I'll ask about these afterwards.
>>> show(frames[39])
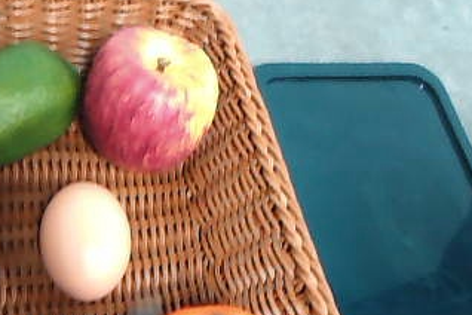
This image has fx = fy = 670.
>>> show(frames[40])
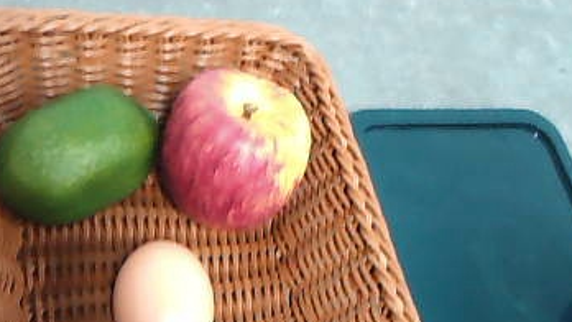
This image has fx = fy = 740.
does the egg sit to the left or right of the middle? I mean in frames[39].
Left.
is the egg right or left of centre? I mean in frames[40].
Left.
